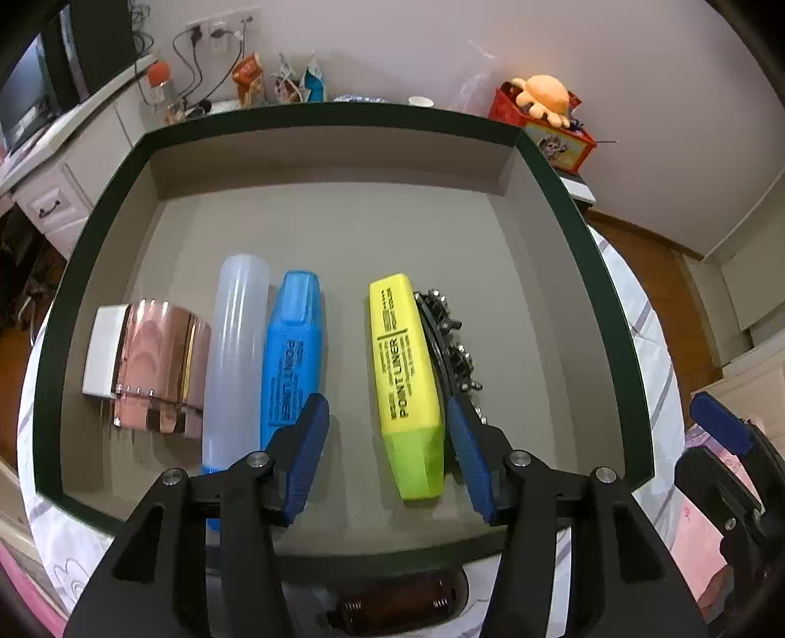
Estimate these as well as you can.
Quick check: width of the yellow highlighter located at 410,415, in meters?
0.026 meters
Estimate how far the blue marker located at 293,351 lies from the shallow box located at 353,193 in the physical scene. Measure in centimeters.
11.9 centimeters
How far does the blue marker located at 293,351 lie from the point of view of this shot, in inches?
4.9 inches
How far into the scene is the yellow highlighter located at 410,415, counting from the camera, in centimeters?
12.1 centimeters
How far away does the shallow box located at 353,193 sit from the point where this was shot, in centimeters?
18.9 centimeters
